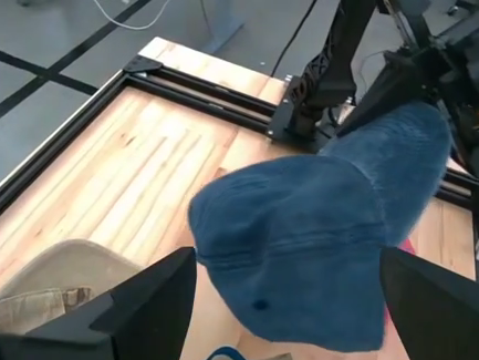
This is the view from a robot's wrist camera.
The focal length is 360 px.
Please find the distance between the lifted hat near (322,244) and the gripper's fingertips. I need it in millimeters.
114 millimeters.
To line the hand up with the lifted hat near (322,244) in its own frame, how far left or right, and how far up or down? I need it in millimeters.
Right 29 millimeters / down 44 millimeters.
